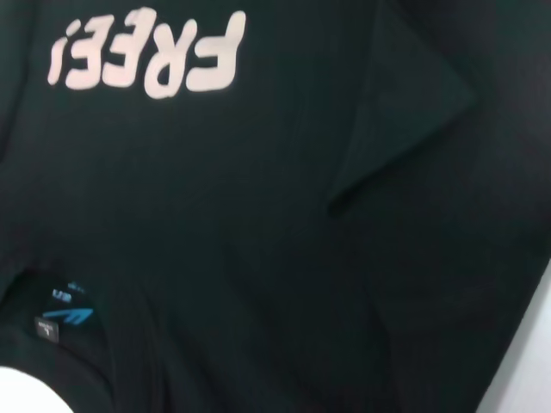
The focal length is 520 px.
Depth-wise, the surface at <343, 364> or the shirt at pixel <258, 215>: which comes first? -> The surface at <343, 364>
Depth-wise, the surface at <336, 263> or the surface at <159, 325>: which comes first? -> The surface at <336, 263>
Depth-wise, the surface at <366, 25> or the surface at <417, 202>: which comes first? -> The surface at <417, 202>
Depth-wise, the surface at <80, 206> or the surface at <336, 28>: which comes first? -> The surface at <336, 28>
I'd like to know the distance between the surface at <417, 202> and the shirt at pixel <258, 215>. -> About 0.078 m
